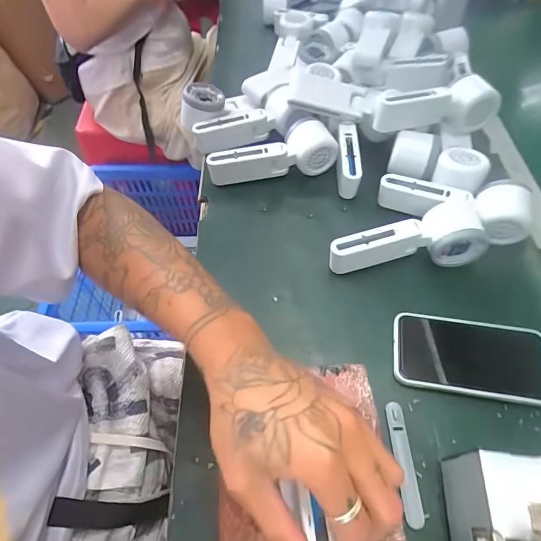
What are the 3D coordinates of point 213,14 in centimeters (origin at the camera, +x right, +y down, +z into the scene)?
(-15.7, -70.2, 103.2)

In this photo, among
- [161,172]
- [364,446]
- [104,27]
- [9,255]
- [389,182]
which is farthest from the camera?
[161,172]

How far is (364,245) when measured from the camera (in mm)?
395

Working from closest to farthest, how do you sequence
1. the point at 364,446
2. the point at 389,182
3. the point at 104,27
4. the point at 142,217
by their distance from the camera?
the point at 364,446 → the point at 142,217 → the point at 389,182 → the point at 104,27

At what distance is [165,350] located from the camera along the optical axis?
1.830ft

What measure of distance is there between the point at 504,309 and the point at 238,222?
31.2cm

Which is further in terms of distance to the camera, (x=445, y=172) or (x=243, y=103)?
(x=243, y=103)

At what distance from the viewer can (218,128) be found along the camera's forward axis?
1.654ft

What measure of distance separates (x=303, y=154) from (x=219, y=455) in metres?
0.36

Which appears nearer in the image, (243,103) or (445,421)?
(445,421)

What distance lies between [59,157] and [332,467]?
323mm

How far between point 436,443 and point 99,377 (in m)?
0.39

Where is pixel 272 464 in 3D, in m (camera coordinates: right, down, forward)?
(0.001, 0.107, 0.209)

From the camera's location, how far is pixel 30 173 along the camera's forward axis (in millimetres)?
284

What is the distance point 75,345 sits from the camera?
0.46 metres

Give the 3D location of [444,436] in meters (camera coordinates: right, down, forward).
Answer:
(0.155, 0.148, 0.334)

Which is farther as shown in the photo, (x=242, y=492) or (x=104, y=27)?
(x=104, y=27)

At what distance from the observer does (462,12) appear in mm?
760

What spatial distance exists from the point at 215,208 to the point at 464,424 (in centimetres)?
35.9

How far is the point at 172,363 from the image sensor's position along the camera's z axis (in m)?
0.53

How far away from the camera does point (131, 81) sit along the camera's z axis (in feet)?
2.78

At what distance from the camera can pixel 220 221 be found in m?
0.48

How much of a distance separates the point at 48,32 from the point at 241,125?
54.72 inches
